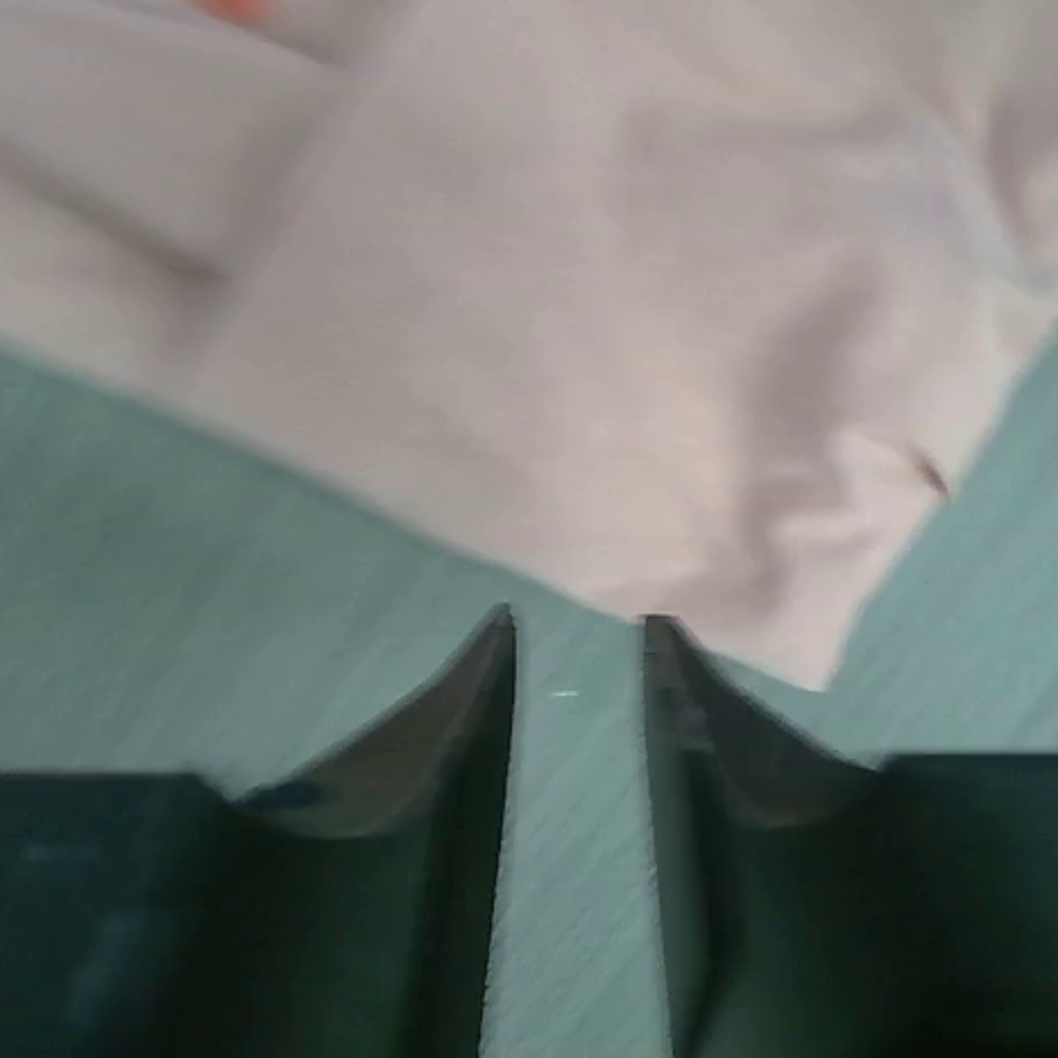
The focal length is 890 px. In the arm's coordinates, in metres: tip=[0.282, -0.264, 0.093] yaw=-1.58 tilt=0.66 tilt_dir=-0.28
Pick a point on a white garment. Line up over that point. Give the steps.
White garment: at (655, 282)
Spot straight below the gripper: (531, 531)
Error right in the picture ≈ 0.029 m
Error up in the picture ≈ 0.057 m
Picture right, in the arm's axes = (cos(yaw), sin(yaw)) = (cos(-1.58), sin(-1.58)) = (-0.009, -1.000)
Picture up, in the arm's axes = (-sin(yaw), cos(yaw)) = (1.000, -0.009)
Move = error right * picture right + error up * picture up = 0.029 * (-0.009, -1.000) + 0.057 * (1.000, -0.009) = (0.057, -0.030) m
Target = tip + move = (0.282, -0.264) + (0.057, -0.030) = (0.339, -0.294) m
Length of the move = sqrt(0.057^2 + (-0.030)^2) = 0.064 m
Lined up before the move (within 0.02 m)? 0.064 >= 0.02, so no
